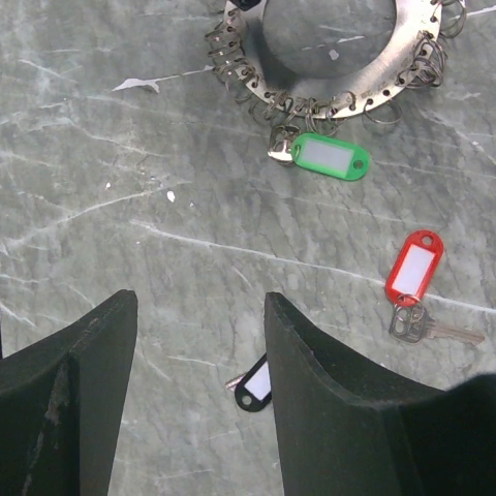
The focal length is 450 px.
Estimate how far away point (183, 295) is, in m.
0.29
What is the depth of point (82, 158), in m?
0.32
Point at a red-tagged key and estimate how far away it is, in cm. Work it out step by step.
Pixel: (421, 253)
Edge pixels: (397, 304), (431, 232)
Apparent span = sqrt((431 - 397)^2 + (304 - 232)^2) = 80 px
Physical span: about 4.9 cm
Depth = focal length * physical span / apparent span = 450 * 4.9 / 80 = 27.6 cm
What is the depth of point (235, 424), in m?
0.28
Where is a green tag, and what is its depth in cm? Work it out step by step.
Pixel: (333, 157)
Edge pixels: (292, 145), (367, 167)
Apparent span = sqrt((367 - 292)^2 + (167 - 145)^2) = 78 px
Physical span: about 4.8 cm
Depth = focal length * physical span / apparent span = 450 * 4.8 / 78 = 27.7 cm
